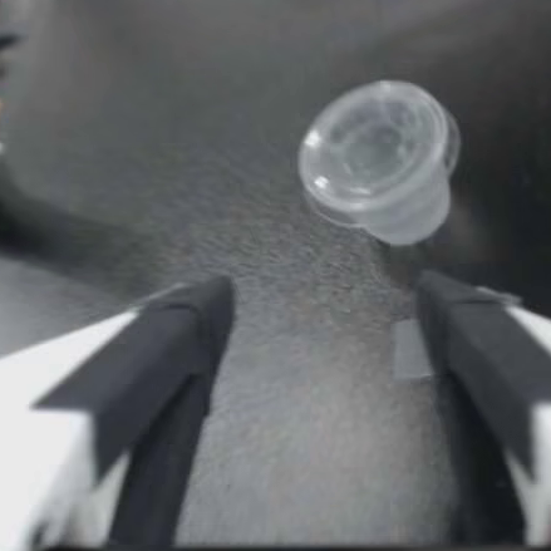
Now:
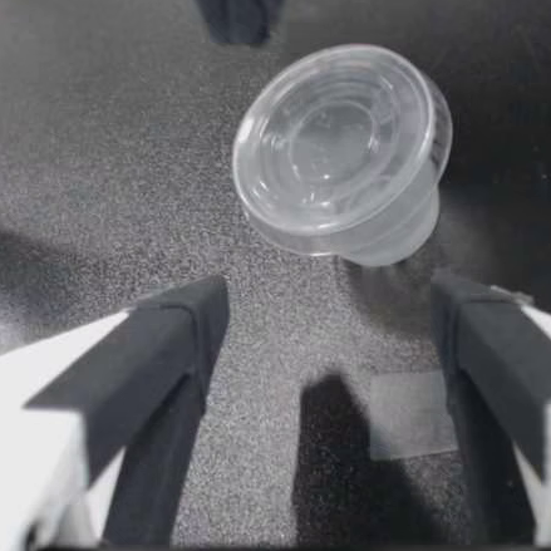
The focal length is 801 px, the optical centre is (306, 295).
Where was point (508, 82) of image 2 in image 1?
[503, 114]
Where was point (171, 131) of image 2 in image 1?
[241, 148]
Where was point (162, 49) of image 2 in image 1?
[233, 87]
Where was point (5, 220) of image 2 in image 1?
[104, 216]
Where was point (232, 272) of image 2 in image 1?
[289, 252]
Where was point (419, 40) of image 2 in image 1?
[437, 83]
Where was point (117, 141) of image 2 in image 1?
[196, 156]
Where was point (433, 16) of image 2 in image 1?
[448, 66]
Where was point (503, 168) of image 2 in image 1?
[498, 176]
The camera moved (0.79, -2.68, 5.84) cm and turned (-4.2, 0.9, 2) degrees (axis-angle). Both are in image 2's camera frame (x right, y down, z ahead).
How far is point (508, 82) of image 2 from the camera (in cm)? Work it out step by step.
Match in image 1: (503, 114)
Lens distortion: small
Corrected for the turn = (503, 114) rotated by (4.2, -0.9, -2) degrees = (486, 45)
Shift in y = 45 - 82 = -37 px
Pixels from centre = 45 - 295 = -250 px
Depth = (focal length · move down - pixels from centre · move ahead) / shift = (801 · (-2.68) - (-250) · 5.84) / (-37) = (-2146.68 - (-1460)) / (-37) = -686.68 / (-37) = 18.6 cm
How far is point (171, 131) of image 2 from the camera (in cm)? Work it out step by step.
Match in image 1: (241, 148)
Lens distortion: small
Corrected for the turn = (241, 148) rotated by (4.2, -0.9, -2) degrees = (221, 89)
Shift in x = 221 - 171 = 50 px
Pixels from centre = 221 - 306 = -85 px
Depth = (focal length · move right - pixels from centre · move ahead) / shift = (801 · 0.79 - (-85) · 5.84) / 50 = (632.79 - (-496.4)) / 50 = 1129.19 / 50 = 22.6 cm
